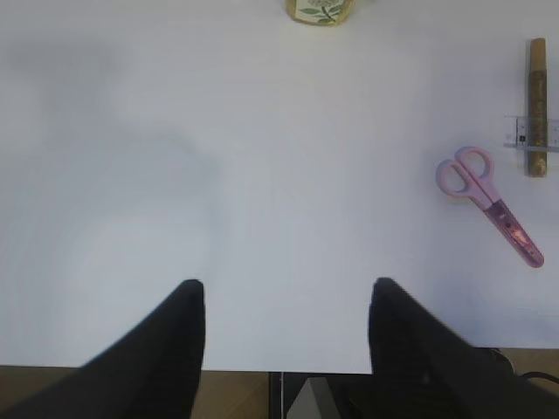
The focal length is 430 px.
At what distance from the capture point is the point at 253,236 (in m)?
0.384

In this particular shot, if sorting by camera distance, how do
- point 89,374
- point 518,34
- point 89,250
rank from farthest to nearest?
1. point 518,34
2. point 89,250
3. point 89,374

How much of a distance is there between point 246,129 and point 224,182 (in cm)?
5.2

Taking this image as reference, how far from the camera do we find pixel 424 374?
0.270 ft

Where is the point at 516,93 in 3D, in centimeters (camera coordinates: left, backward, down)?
(-22.1, -40.5, -9.5)

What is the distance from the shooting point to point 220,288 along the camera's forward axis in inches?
14.91

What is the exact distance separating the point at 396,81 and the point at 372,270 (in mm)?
176

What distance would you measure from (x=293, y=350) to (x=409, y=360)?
304 mm

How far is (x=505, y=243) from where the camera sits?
15.40 inches

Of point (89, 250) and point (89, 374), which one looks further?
point (89, 250)

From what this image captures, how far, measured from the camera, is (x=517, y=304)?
0.387 m

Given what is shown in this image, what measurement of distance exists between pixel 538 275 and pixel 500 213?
0.216ft

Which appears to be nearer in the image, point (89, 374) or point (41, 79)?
point (89, 374)

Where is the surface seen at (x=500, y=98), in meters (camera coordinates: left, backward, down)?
(-0.205, -0.404, -0.091)

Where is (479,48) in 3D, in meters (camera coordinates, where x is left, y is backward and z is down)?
(-0.188, -0.408, -0.139)

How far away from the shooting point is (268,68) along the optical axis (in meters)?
0.399

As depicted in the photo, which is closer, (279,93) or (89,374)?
(89,374)

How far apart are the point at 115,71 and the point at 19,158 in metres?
0.114

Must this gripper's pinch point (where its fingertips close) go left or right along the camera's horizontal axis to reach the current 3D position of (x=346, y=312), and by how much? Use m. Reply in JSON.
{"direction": "right", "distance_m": 0.057}

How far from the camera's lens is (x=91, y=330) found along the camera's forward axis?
0.371 metres

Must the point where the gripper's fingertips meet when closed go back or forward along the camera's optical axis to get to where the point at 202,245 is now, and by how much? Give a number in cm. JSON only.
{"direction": "forward", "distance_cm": 26.1}

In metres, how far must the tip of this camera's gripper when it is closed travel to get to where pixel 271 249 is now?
0.264

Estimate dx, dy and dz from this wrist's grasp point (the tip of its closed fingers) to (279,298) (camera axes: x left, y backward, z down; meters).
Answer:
(0.002, -0.259, 0.060)

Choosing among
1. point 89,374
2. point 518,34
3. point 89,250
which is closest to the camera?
point 89,374

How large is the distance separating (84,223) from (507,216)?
376 millimetres

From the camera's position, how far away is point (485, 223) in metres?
0.392

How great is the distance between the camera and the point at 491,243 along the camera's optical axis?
1.282ft
